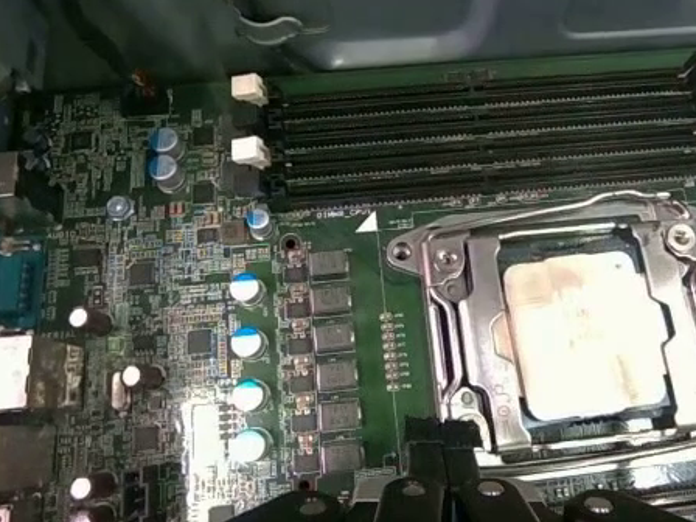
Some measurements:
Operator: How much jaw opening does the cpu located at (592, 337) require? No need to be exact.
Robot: 4 cm.
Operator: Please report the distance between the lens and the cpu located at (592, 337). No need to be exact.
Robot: 17 cm.
